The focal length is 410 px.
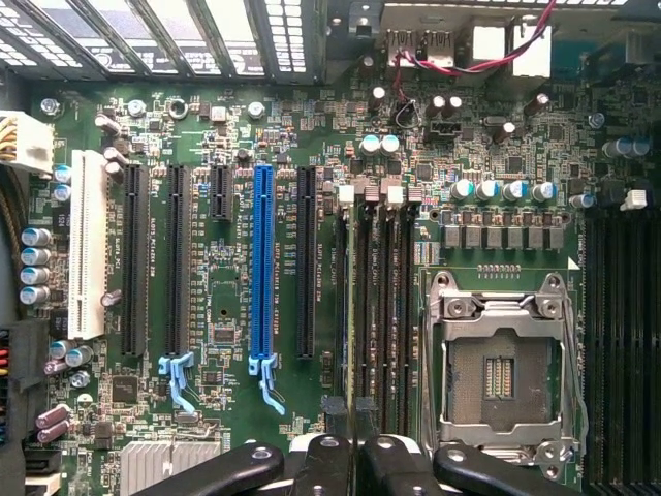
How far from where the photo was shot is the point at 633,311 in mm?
202

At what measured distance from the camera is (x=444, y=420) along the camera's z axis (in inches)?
7.74

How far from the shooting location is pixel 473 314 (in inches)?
7.82

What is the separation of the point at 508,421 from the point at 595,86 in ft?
0.573

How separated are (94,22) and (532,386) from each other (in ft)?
0.810

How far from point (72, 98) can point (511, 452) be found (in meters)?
0.277

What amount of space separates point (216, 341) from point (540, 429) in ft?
0.539

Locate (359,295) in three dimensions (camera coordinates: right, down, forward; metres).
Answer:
(0.015, 0.021, 0.199)

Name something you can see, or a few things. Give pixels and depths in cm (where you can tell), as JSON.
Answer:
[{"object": "long blue slot strip", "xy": [262, 259], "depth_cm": 19.2}, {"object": "ram", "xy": [351, 310]}, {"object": "empty processor socket", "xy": [500, 362], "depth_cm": 19.9}]

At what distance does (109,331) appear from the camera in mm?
197

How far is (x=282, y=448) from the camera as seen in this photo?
198 mm

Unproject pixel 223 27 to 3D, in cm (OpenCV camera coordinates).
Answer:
(-4.0, -8.6, 15.4)

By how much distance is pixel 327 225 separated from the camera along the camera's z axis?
20.1 centimetres

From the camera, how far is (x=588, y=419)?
0.200 m

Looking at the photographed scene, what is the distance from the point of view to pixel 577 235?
204 mm
